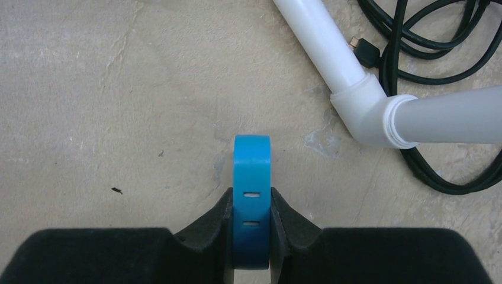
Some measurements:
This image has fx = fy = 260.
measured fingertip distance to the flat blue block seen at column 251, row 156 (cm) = 4
